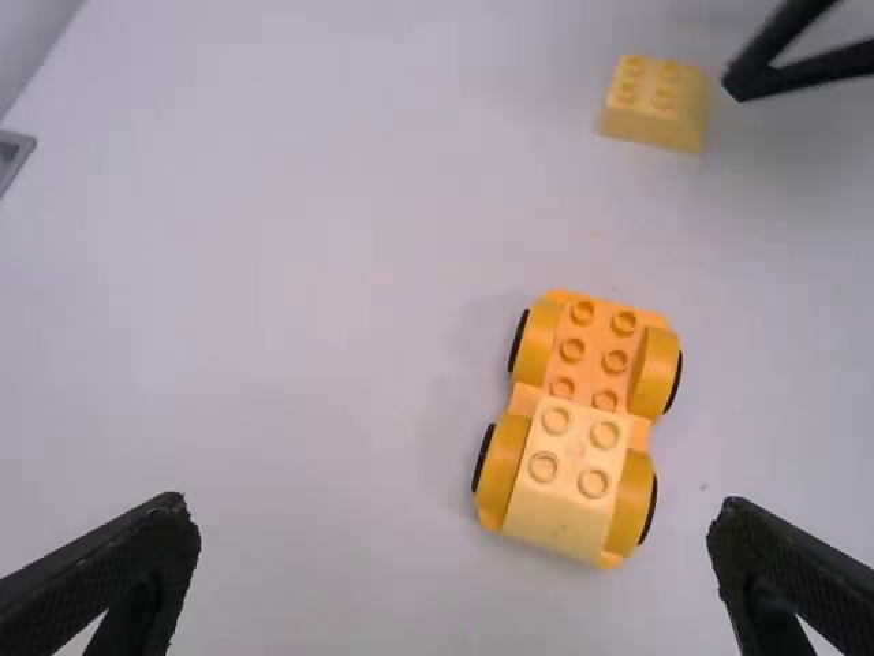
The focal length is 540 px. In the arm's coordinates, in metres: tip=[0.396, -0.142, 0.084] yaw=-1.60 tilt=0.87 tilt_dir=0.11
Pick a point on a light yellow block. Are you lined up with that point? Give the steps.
Light yellow block: at (657, 105)
Going straight down, the gripper lands at: (501, 543)
Offset right in the picture ≈ 0.080 m
Offset up in the picture ≈ 0.184 m
Picture right, in the arm's axes = (cos(yaw), sin(yaw)) = (cos(-1.60), sin(-1.60)) = (-0.029, -1.000)
Picture up, in the arm's axes = (-sin(yaw), cos(yaw)) = (1.000, -0.029)
Move = offset right × picture right + offset up × picture up = 0.080 × (-0.029, -1.000) + 0.184 × (1.000, -0.029) = (0.182, -0.085) m
Goal = tip + move = (0.396, -0.142) + (0.182, -0.085) = (0.578, -0.227) m
Distance to move = √(0.182² + (-0.085)²) = 0.201 m
Lined up (within 0.02 m)? 0.201 ≥ 0.02, so no
